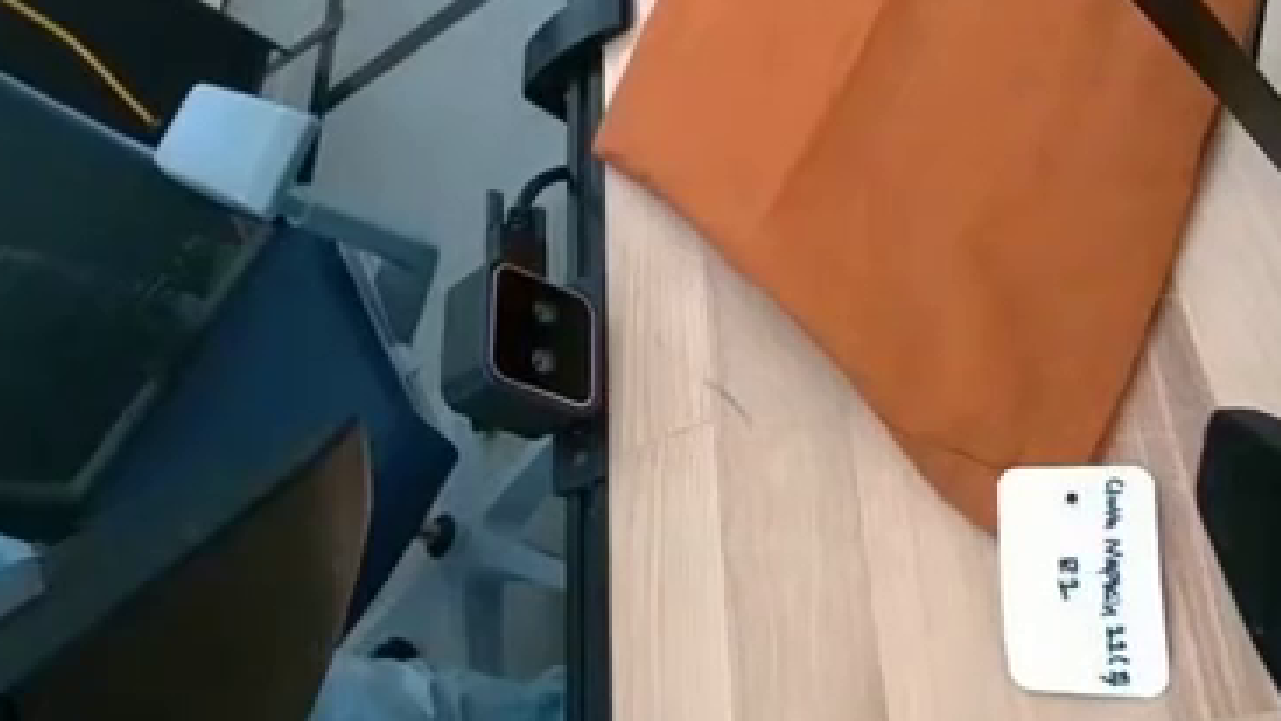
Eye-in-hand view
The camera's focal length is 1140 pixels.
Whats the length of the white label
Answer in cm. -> about 5 centimeters
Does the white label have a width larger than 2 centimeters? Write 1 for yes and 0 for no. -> 1
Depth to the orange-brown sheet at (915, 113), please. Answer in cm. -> about 33 centimeters
